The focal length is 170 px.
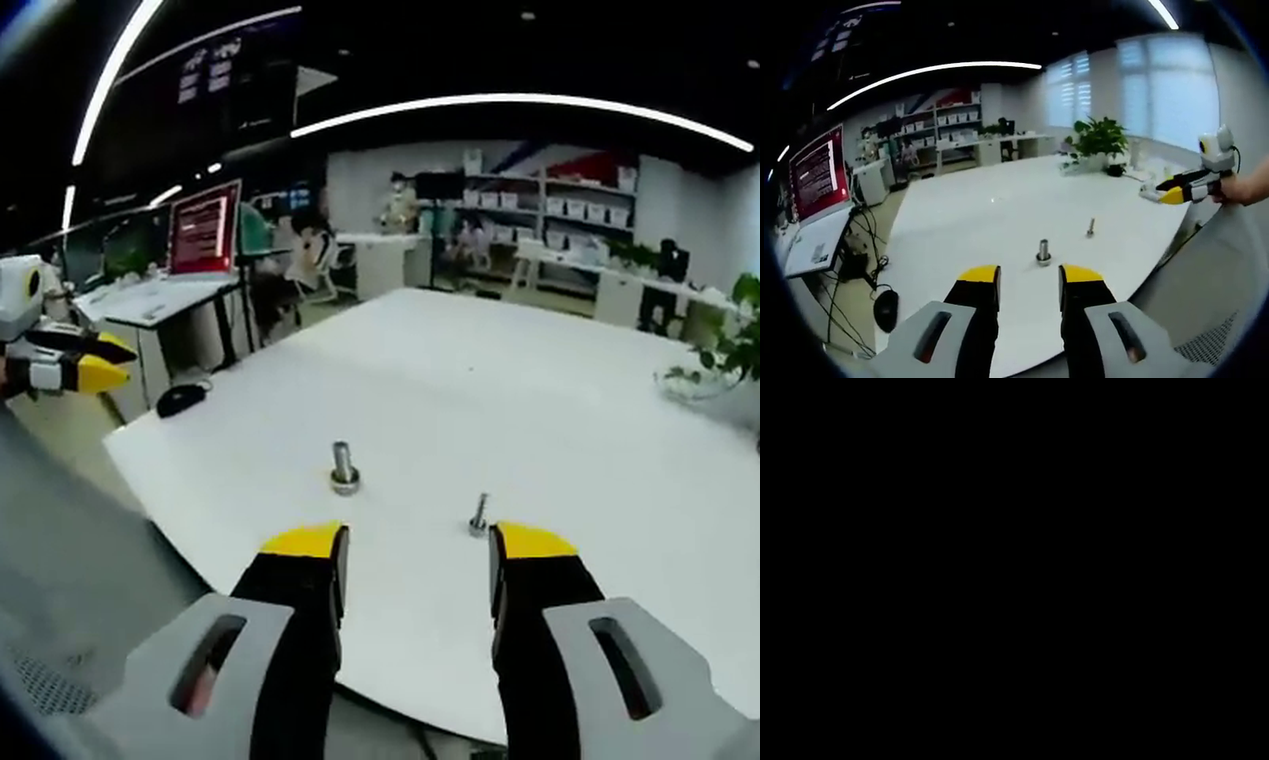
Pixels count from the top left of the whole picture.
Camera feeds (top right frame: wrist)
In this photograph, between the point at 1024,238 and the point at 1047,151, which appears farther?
the point at 1047,151

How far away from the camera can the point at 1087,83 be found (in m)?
2.663

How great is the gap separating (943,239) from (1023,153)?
3921 mm

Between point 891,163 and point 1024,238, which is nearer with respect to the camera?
point 1024,238

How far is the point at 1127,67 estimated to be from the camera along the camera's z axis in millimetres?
1788

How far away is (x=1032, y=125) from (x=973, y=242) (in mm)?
4880

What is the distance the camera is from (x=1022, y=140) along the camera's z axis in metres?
4.108

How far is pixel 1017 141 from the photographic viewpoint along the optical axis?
4347 millimetres

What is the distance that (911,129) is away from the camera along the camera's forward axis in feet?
13.525

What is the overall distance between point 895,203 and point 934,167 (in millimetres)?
2020

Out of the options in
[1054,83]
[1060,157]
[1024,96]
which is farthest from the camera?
[1024,96]

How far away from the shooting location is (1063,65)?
9.886 ft

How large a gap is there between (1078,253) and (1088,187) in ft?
1.549

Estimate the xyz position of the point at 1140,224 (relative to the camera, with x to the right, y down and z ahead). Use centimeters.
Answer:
(39.7, 11.2, 48.3)

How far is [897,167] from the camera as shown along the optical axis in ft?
10.622

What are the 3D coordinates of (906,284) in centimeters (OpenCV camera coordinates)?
(-30.0, 22.9, 28.4)

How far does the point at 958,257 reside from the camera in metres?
0.398

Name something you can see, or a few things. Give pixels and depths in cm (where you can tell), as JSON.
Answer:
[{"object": "monitor", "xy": [818, 158]}, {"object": "potted plant", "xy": [1099, 139], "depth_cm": 90.3}, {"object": "short threaded metal stud", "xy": [1043, 253], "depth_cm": 36.4}, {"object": "white table", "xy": [969, 212], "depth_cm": 61.1}, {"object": "mouse", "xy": [884, 310]}]
